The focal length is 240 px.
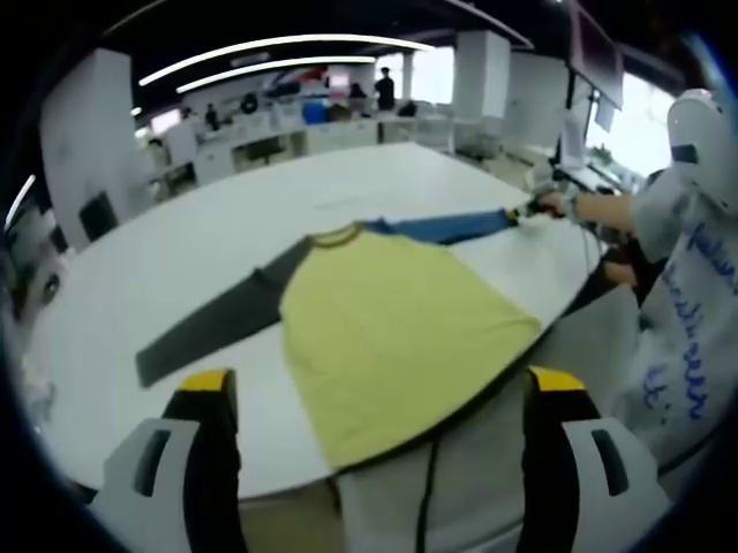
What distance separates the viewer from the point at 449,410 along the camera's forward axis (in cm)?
25.5

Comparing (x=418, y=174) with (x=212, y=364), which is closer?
(x=212, y=364)

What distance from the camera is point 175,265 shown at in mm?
458

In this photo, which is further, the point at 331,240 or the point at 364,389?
the point at 331,240

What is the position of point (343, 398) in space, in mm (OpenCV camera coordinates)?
(-44, 157, 269)

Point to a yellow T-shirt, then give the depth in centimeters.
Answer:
(386, 328), 35.2 centimeters

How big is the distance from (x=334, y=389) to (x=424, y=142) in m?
2.520

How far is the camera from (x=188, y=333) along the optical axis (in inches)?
12.63

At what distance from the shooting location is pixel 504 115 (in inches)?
150.33

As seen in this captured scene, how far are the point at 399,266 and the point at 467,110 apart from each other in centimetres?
456.3

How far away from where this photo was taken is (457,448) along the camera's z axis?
0.225 m

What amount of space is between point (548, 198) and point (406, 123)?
8.327 feet

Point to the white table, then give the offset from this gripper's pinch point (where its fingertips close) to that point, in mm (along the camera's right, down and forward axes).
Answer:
(219,230), offset (-437, -158, 447)

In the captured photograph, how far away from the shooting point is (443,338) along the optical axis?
0.338 meters

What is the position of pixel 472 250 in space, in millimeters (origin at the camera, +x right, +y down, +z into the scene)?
(203, -42, 505)

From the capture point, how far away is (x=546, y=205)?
0.486m

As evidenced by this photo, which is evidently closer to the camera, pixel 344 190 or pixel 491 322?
pixel 491 322

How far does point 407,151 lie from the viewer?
1136mm

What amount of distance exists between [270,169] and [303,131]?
151.2cm
